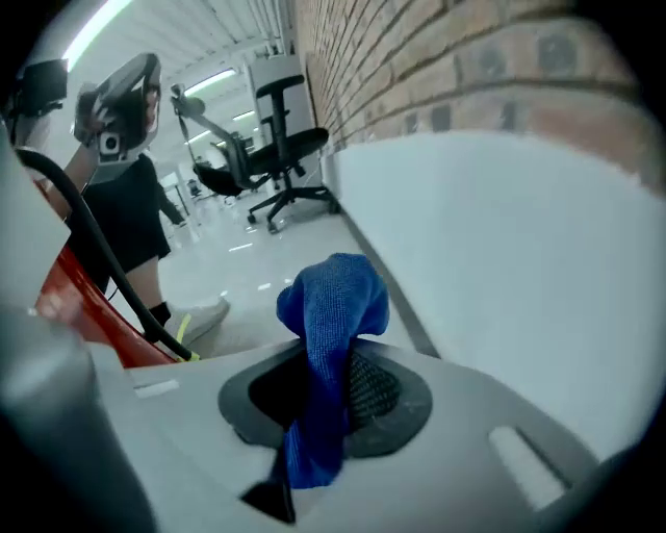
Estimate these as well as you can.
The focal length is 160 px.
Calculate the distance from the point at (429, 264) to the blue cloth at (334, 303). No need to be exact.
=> 22 centimetres
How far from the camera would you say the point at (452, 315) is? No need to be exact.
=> 18 centimetres or so.
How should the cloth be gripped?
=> Pinch a fold of the fabric firmly and lift it slowly, since it is soft and can slip.
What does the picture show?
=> A gripper holds a blue cloth in a bright room with a brick wall, office chairs and a person standing on the left.
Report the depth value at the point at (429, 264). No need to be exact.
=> Estimated at 23 centimetres.
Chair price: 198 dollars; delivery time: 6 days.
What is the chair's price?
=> The chair's price is 198 dollars.
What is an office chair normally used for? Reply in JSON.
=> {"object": "office chair", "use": "sitting at a desk"}
